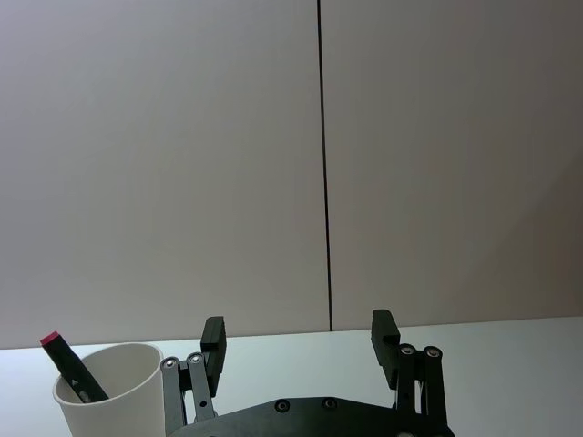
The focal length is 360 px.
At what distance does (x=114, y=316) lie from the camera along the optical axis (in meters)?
0.564

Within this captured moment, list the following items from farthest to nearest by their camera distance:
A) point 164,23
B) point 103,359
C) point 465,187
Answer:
point 465,187, point 164,23, point 103,359

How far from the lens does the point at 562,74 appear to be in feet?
1.495

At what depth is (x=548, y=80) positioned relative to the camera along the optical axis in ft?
1.504

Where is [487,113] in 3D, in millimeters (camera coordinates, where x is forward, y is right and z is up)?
(472, 264, 140)

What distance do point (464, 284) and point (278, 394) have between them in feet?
1.041

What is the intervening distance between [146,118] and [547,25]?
0.525 metres

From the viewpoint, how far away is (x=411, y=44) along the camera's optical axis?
45.2cm

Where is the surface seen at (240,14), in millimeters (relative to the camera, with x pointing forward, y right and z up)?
(448, -60, 258)

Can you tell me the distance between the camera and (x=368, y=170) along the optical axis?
497mm

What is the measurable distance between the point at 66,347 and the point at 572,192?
637 mm

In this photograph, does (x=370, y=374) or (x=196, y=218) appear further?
(x=196, y=218)

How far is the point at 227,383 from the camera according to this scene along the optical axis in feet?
1.509

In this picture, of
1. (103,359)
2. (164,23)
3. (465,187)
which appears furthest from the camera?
(465,187)

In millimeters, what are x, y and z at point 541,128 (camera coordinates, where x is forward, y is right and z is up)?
(475, 338, 121)

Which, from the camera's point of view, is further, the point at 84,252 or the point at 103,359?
the point at 84,252

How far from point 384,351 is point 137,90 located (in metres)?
0.462

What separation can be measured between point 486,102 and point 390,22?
0.164m

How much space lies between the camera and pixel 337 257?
1.745 feet

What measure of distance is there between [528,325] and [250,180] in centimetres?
46.5

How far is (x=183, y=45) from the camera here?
1.506 feet

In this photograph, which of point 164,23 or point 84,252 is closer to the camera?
point 164,23

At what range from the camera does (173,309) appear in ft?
1.836
